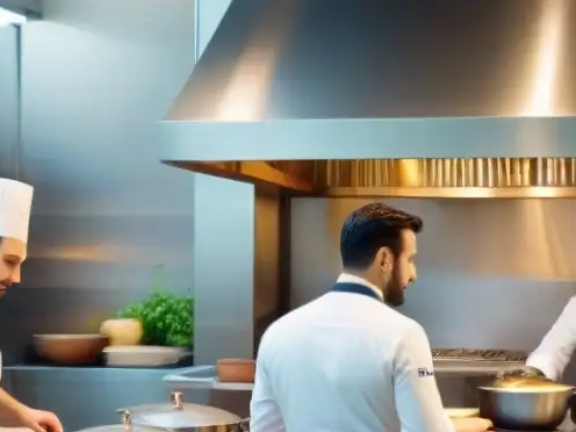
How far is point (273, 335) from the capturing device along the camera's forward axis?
4244 mm

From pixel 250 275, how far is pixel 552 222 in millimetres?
1467

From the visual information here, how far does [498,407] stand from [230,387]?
995 mm

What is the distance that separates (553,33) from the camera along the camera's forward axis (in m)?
5.45

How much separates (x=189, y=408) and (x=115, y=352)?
217 cm

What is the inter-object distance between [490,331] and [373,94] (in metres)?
1.91

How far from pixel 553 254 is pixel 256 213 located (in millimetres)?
1424

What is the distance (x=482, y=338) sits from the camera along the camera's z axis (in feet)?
22.3

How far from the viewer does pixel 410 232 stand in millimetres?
4269

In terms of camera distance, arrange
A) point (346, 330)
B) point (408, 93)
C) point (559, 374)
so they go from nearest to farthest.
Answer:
point (346, 330)
point (408, 93)
point (559, 374)

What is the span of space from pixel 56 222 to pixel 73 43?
0.83 m

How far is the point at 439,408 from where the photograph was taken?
4035mm

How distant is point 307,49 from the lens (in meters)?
5.50

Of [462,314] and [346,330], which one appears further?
[462,314]

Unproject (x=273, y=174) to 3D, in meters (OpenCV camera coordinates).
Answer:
(-0.06, -0.16, 5.97)

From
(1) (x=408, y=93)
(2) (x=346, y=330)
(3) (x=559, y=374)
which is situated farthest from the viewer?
(3) (x=559, y=374)

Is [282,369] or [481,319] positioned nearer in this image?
[282,369]

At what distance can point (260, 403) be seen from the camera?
4.31 m

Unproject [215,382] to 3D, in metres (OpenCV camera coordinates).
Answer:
(-0.26, 0.60, 5.56)

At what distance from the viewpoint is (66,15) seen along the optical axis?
23.7 feet

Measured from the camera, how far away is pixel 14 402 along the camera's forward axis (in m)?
4.54

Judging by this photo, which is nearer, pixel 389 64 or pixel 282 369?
pixel 282 369

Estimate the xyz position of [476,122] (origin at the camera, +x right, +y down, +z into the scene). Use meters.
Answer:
(0.58, -0.29, 4.85)
